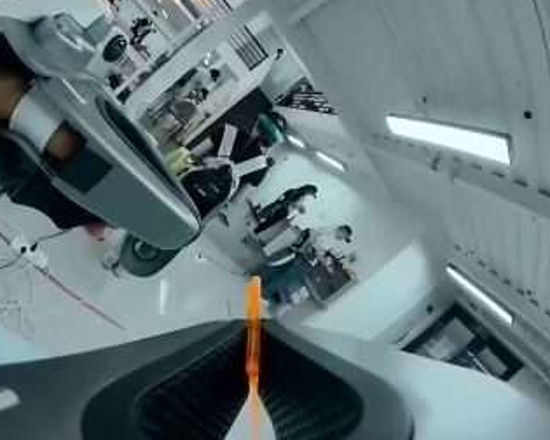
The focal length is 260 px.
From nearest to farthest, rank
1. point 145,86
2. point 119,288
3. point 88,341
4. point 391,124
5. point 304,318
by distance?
point 88,341, point 119,288, point 391,124, point 145,86, point 304,318

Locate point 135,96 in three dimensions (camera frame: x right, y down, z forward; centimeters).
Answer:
(-170.6, -149.0, 275.7)

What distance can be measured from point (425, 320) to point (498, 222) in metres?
3.032

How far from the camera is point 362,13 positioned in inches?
74.70

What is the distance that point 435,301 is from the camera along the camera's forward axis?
14.675ft

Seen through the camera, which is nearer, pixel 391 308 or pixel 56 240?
pixel 56 240

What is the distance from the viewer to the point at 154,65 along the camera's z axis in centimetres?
271.6

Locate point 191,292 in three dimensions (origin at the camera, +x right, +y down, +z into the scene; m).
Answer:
(-0.801, 0.709, 2.442)

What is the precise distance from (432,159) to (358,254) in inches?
81.96

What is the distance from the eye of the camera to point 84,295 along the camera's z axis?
1.350m

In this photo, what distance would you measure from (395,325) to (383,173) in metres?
2.683

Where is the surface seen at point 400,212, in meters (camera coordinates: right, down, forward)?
(1.993, -0.103, 3.985)

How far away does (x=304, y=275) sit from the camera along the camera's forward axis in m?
4.041

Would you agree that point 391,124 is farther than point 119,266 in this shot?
Yes

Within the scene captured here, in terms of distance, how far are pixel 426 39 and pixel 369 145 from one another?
6.498 ft

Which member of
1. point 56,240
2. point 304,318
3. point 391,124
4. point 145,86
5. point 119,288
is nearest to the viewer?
point 56,240

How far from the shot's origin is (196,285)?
8.538ft

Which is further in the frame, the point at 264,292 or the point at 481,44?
the point at 264,292

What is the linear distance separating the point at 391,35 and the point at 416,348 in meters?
5.208

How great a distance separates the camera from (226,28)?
2693 mm

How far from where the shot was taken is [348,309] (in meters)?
3.793

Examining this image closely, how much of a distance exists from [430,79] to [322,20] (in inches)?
56.86

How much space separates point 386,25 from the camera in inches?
65.82
